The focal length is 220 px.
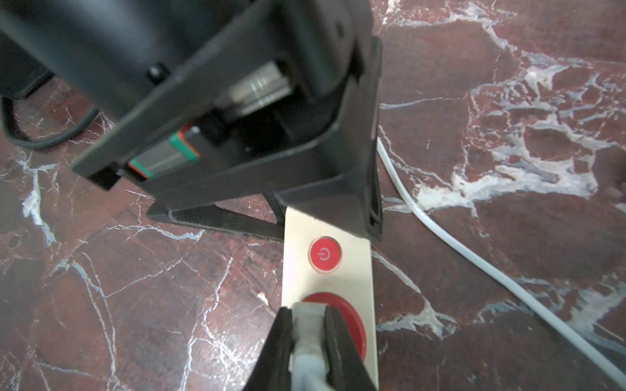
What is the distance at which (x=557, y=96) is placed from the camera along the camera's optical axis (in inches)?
5.43

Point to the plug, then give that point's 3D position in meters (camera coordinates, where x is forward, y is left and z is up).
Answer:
(307, 341), at (0.073, 0.000, -0.046)

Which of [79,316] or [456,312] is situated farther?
[79,316]

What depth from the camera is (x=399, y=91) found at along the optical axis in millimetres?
162

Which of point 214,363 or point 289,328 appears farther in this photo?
point 214,363

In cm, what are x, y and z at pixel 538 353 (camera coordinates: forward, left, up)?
(10.9, -11.5, -7.4)

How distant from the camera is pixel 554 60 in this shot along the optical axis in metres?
0.143

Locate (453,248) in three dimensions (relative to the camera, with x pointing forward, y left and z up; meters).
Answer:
(0.129, -0.085, -0.030)

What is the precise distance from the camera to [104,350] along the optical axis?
157mm

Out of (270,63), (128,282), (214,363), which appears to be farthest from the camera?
(128,282)

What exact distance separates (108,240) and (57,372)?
0.297 ft

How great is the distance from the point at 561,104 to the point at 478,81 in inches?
1.87

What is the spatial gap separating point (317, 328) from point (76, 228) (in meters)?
0.236

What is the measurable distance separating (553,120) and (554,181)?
3.7cm

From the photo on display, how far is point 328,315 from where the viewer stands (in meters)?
0.083

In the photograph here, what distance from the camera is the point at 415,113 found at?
155mm

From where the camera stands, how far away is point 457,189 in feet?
0.449

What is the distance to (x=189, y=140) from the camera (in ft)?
0.159
